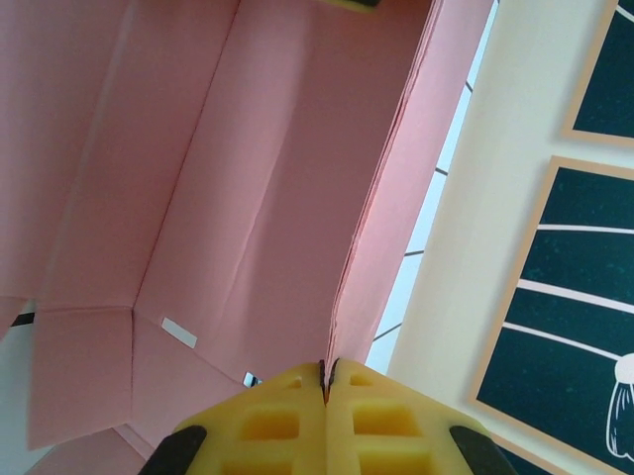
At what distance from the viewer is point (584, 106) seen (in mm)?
435

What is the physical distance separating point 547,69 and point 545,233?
191 millimetres

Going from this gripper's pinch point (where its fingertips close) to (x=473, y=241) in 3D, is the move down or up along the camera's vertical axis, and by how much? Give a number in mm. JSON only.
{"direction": "up", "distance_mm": 34}

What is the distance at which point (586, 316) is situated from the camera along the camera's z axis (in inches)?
17.37

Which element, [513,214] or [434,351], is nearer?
[513,214]

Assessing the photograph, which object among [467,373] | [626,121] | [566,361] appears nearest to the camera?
[626,121]

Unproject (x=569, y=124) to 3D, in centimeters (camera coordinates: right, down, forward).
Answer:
(28.9, -13.5, 44.3)

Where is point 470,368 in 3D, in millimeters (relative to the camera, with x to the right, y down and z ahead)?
(201, 166, 510)

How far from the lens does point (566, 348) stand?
1.485 feet

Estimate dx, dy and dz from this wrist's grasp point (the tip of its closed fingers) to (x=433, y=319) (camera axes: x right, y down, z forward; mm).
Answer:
(156, 71, 438)

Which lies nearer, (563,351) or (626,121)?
(626,121)

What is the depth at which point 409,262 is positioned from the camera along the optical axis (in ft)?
1.515

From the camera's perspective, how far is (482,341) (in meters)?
0.500

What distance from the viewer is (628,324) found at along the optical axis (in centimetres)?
42.2

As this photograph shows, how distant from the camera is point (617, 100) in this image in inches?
16.55

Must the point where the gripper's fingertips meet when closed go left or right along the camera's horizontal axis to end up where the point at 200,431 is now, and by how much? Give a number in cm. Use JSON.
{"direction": "left", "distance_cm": 2.1}

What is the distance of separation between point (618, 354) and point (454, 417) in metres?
0.486

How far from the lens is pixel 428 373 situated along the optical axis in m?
0.537

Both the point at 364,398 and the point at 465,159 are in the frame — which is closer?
the point at 364,398

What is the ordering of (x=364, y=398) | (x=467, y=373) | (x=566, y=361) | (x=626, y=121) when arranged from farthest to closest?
(x=467, y=373), (x=566, y=361), (x=626, y=121), (x=364, y=398)

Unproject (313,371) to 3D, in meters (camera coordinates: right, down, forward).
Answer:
(-0.001, 0.028, 0.084)

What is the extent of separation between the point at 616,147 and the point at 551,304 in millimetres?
187

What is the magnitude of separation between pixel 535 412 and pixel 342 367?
500 millimetres

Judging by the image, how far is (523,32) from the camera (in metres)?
0.462

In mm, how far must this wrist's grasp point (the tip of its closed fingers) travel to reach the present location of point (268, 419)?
25

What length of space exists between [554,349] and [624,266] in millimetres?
120

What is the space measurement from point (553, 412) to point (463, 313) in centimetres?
15.0
